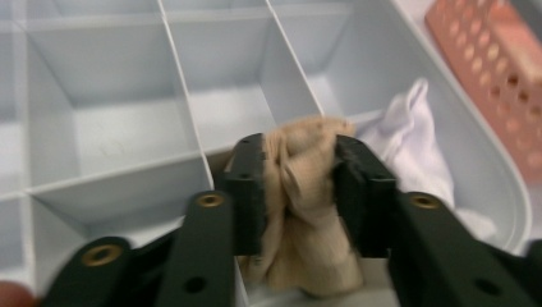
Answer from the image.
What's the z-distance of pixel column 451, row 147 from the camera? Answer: about 14.1 centimeters
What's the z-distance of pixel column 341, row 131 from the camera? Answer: about 10.0 centimeters
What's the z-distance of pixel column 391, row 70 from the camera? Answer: about 16.5 centimeters
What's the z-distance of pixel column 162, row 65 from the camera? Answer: about 16.6 centimeters
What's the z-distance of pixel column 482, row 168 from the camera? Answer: about 12.9 centimeters
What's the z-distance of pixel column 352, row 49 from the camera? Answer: about 19.2 centimeters
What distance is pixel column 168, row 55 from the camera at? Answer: about 16.0 centimeters
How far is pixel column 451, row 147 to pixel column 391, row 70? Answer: about 5.6 centimeters
